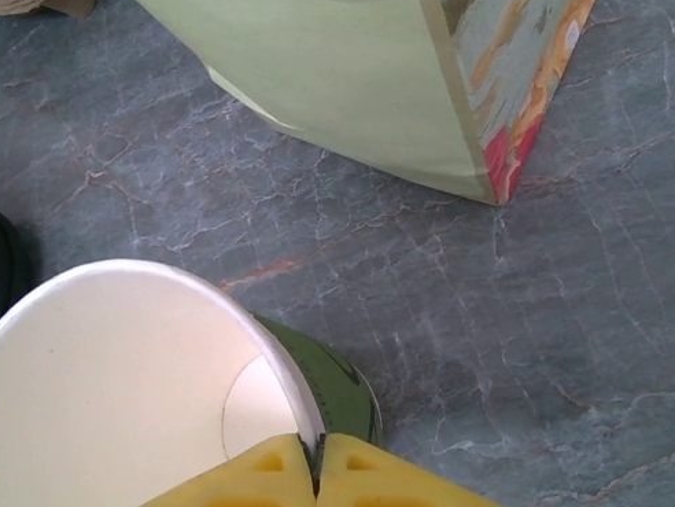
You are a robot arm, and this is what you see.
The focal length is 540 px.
What is the depth value of the point at x=148, y=452? In millimeters, please. Number only.
151
What is the depth value of the point at x=257, y=17? In millimeters, please. Number only.
113
What is the depth value of the point at x=184, y=378? In millimeters, please. Number only.
157
What is the depth value of the point at x=587, y=432? In millimeters, please. Number only.
178
What is the depth value of the point at x=640, y=333? In millimeters, please. Number only.
179
